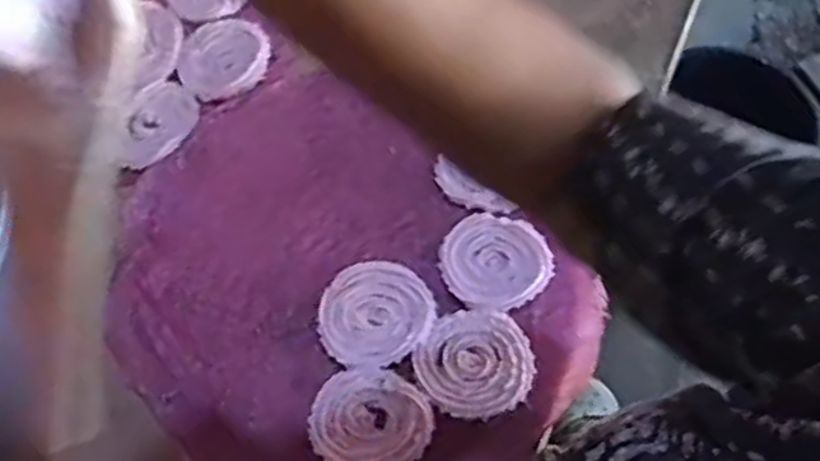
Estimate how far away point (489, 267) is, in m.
0.607
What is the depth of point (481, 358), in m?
0.584
